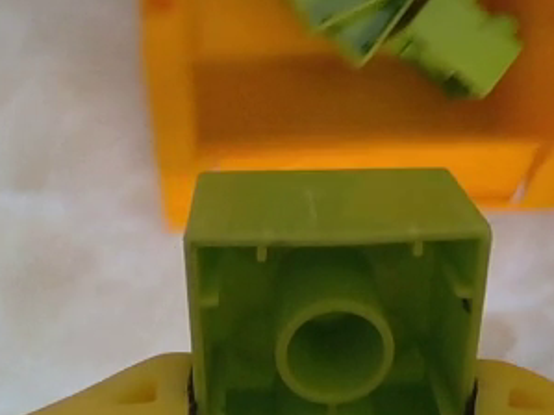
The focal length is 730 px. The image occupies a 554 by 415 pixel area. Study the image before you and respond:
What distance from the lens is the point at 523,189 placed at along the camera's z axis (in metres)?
0.209

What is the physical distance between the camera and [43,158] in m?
0.230

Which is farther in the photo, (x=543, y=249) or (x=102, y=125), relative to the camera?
(x=543, y=249)

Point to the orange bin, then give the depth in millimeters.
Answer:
[169, 56], 156 millimeters

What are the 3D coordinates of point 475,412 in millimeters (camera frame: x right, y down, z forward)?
(21, 22, 78)

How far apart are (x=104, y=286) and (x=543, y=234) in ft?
0.487

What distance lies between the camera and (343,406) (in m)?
0.086

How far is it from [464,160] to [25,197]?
0.133 meters

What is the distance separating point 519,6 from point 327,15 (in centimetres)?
6.0

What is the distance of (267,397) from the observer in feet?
0.293

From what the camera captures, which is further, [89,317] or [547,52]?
[89,317]

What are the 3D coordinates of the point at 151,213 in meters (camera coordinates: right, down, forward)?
(-0.039, 0.002, 0.236)

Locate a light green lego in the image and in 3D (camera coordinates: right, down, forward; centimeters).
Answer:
[336,297], at (0.6, 0.9, 7.9)

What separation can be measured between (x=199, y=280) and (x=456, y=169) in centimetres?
13.9

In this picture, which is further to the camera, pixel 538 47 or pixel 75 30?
pixel 75 30

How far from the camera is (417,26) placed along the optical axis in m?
0.206

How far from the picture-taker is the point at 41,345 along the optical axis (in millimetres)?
235

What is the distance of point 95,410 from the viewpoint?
8.0 cm

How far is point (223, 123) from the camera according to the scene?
0.234 meters
